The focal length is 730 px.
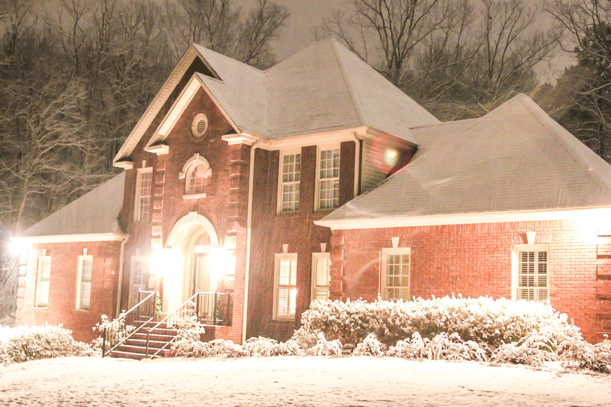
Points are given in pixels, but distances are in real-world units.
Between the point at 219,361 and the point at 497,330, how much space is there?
6.99 m

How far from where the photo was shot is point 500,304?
1695 centimetres

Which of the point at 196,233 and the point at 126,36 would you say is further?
the point at 126,36

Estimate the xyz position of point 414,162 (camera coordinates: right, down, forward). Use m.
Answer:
(3.41, -1.29, 22.58)

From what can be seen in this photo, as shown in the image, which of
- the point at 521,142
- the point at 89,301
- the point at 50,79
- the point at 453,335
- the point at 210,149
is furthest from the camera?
the point at 50,79

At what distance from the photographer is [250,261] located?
23.1 meters

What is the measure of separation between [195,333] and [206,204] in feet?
15.0

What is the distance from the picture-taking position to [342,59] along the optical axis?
26.2 metres

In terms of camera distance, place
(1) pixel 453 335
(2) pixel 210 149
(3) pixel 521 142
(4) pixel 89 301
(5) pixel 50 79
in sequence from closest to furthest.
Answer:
(1) pixel 453 335 → (3) pixel 521 142 → (2) pixel 210 149 → (4) pixel 89 301 → (5) pixel 50 79

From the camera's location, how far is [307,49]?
27.7 metres

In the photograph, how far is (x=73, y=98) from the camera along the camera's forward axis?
133 ft

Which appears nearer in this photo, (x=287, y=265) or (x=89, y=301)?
(x=287, y=265)

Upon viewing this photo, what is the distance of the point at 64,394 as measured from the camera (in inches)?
546

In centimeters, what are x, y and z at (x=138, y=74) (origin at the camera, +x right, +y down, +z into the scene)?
(-1075, -829, 4678)

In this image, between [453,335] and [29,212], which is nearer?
[453,335]

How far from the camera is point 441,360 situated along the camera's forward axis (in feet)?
52.6

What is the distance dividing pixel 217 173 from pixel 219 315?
4594 mm

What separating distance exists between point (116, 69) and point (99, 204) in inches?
720

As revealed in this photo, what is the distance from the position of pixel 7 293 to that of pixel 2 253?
258 cm

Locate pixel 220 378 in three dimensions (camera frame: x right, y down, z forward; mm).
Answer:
(-1735, 3574, 14812)

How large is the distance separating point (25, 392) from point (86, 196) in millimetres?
18009

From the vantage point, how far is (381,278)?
20.5 metres

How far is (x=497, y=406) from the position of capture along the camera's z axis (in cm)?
1109
